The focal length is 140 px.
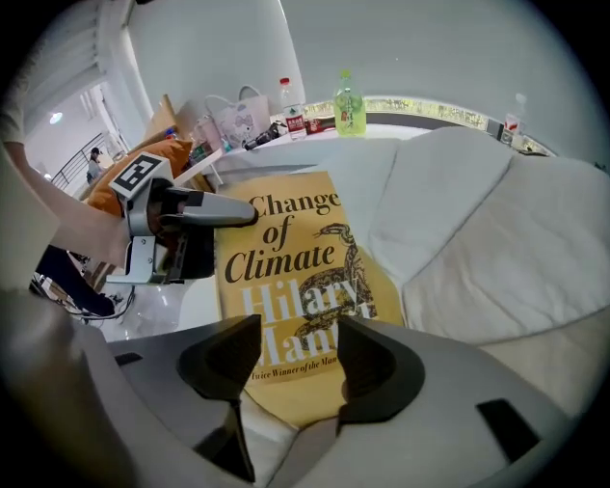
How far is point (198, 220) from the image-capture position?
0.117m

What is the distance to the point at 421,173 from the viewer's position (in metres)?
0.175

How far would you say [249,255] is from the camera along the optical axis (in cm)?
12.7

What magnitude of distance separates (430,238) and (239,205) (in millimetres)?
248

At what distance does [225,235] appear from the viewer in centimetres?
13.2

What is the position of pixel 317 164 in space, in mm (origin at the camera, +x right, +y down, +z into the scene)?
(26, -165, 280)

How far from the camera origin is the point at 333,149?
0.263m

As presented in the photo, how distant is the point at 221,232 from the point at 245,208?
34mm

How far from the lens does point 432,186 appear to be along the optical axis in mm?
162

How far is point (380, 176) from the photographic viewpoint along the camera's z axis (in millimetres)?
233

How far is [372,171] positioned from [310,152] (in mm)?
138

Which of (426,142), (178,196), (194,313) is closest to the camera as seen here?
(178,196)

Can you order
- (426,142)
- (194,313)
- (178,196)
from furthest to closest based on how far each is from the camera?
1. (194,313)
2. (426,142)
3. (178,196)

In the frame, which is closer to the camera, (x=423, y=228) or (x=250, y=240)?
(x=250, y=240)

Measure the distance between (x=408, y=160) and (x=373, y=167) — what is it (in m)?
0.062

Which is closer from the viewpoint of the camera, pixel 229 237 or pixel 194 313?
pixel 229 237

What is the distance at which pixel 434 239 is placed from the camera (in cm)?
16.8

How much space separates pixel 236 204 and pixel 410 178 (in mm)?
251

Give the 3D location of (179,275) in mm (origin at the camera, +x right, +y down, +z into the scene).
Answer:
(-153, 39, 145)

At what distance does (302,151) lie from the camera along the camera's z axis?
0.298 m

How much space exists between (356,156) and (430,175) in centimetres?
13.5

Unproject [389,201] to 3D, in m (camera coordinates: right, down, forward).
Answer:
(0.148, -0.075, 0.229)

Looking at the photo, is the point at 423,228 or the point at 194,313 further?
the point at 194,313
